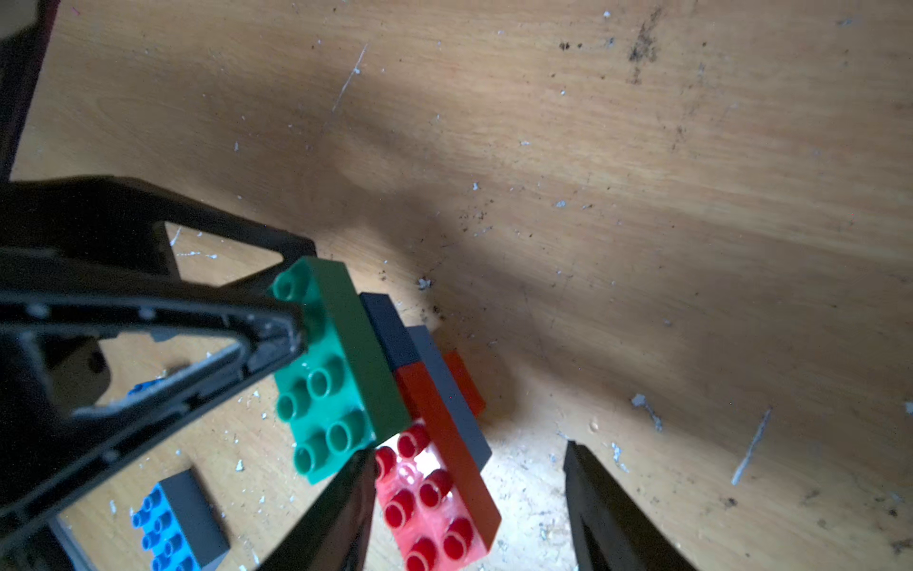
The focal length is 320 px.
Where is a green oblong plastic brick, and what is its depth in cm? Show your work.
Position in the image: (340, 405)
Opposite edges: (276, 384), (377, 341)
Span in pixels = sqrt((377 - 276)**2 + (384 - 341)**2) = 110 px
Actual span ~ 3.7 cm
Depth = focal length * actual span / span in pixels = 320 * 3.7 / 110 = 10.8 cm
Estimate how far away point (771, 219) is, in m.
0.128
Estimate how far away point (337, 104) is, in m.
0.210
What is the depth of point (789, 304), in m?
0.124
